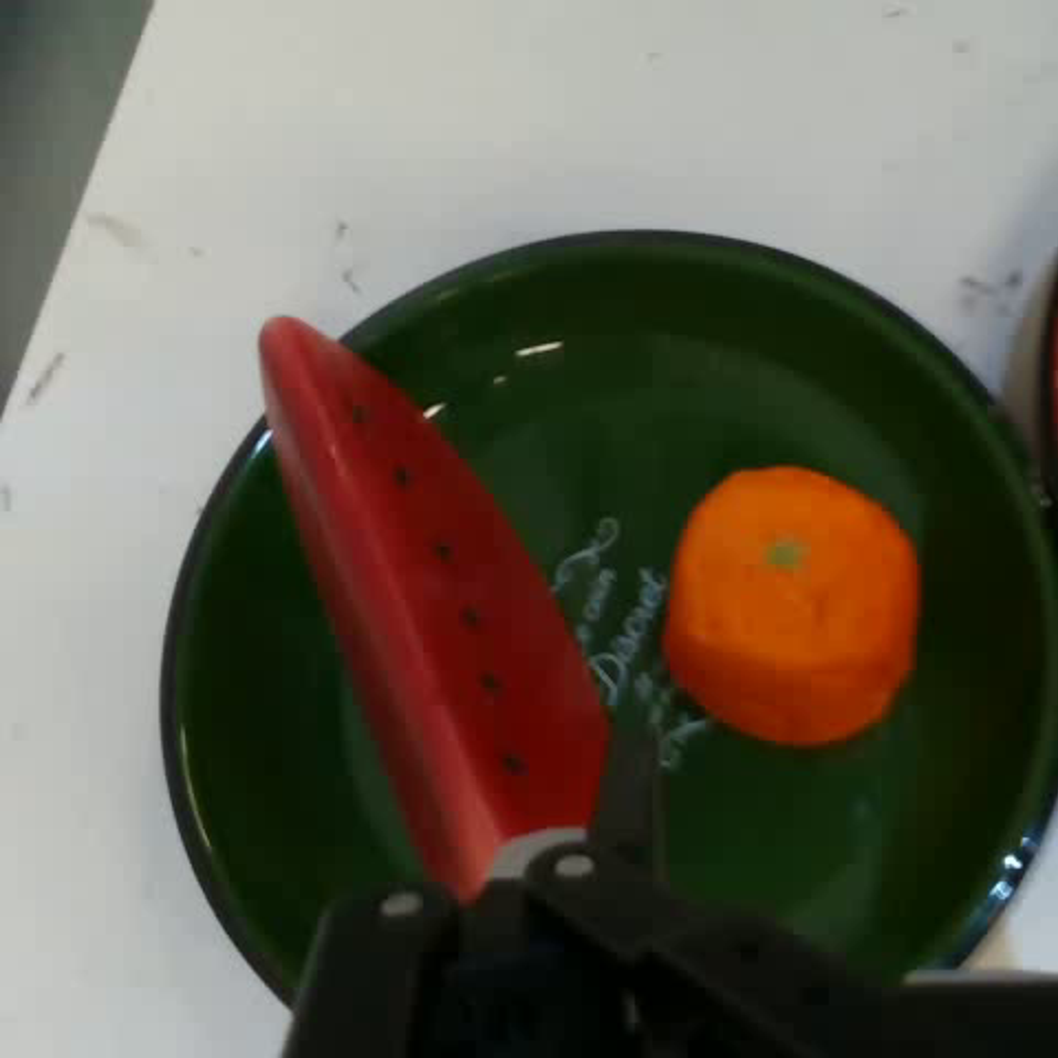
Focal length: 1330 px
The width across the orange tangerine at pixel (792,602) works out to 5.6 centimetres.
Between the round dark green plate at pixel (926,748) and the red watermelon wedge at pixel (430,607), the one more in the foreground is the red watermelon wedge.
